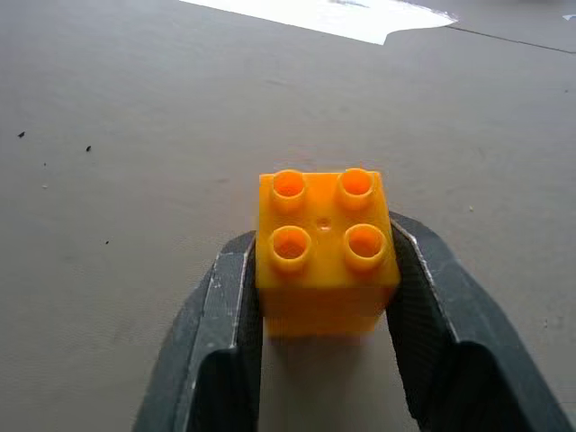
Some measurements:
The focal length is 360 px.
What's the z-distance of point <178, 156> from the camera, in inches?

Looks like 5.5 in.

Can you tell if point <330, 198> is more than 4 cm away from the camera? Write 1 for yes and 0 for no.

1

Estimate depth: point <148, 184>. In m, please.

Its depth is about 0.130 m.

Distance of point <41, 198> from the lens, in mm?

Point <41, 198> sits about 124 mm away.

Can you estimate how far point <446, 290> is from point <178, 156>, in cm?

Around 11.1 cm.

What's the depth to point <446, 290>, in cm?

Point <446, 290> sits about 6.1 cm away.

